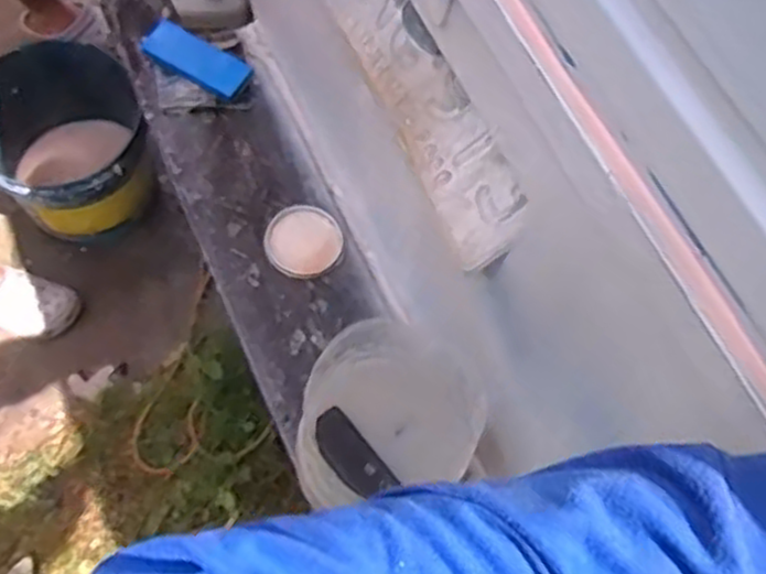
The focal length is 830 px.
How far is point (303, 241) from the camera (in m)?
1.004
